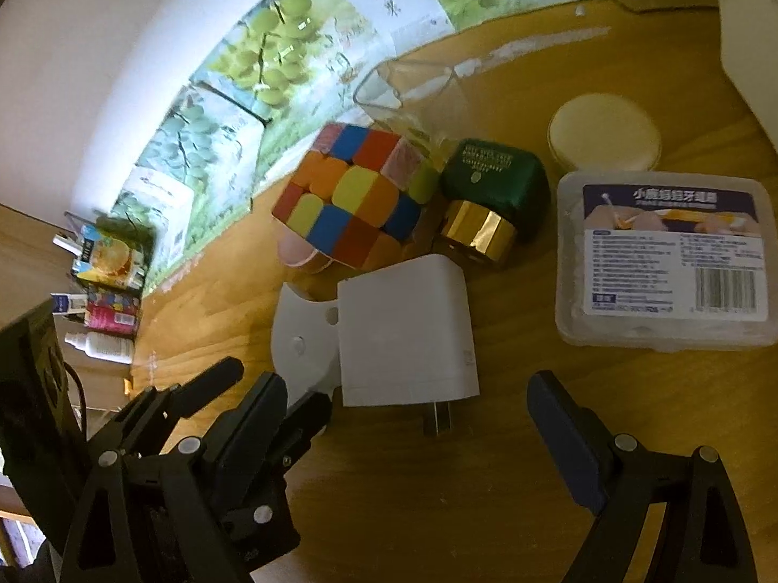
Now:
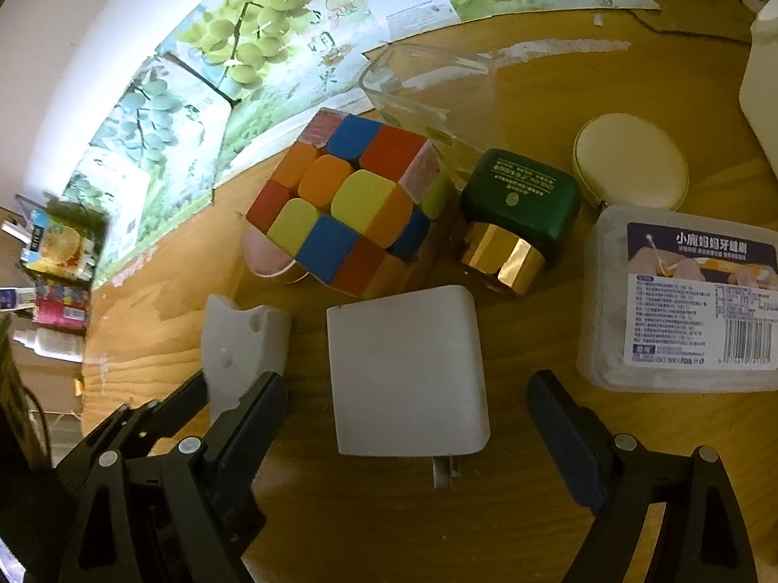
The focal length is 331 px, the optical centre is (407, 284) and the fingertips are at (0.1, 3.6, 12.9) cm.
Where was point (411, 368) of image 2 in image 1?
[402, 326]
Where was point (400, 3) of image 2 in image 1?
[401, 20]
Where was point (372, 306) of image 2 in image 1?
[371, 277]
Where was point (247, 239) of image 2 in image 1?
[280, 238]
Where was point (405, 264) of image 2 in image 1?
[401, 243]
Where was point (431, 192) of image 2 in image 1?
[416, 181]
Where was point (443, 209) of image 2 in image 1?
[432, 196]
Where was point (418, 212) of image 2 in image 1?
[406, 197]
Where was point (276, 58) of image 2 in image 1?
[299, 80]
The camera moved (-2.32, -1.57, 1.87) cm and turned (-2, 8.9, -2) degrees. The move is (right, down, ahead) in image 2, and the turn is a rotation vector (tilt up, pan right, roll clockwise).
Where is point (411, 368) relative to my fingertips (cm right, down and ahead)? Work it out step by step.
Match in image 1: (402, 326)
Lens distortion: small
Without the rotation = (402, 326) rotated by (2, -8.9, 2) degrees = (349, 314)
Disparity in x = 349 − 411 = -62 px
Pixels from centre = 349 − 407 = -58 px
Depth = (focal length × move right − pixels from centre × move ahead) / disparity = (331 × (-2.32) − (-58) × 1.87) / (-62) = (-767.92 − (-108.46)) / (-62) = -659.46 / (-62) = 10.6 cm
Right of the camera = (x − centre x) × depth / focal length = (411 − 407) × 10.6 / 331 = 0.1 cm
Down from the camera = (y − centre y) × depth / focal length = (368 − 284) × 10.6 / 331 = 2.7 cm
From the fingertips = (right, down, depth) − fingertips = (0.1, 2.7, 10.6) − (0.1, 3.6, 12.9) = (0.0, -0.9, -2.3) cm
Between the fingers? maybe
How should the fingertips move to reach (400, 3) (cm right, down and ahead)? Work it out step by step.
Match in image 1: (401, 20)
Lens distortion: too large to triangulate
Depth by eye ≈ 18.1 cm
Right of the camera ≈ -0.5 cm
Down from the camera ≈ -21.2 cm
From the fingertips = (right, down, depth) − fingertips = (-0.5, -21.2, 18.1) − (0.1, 3.6, 12.9) = (-0.6, -24.8, 5.2) cm
Between the fingers? no
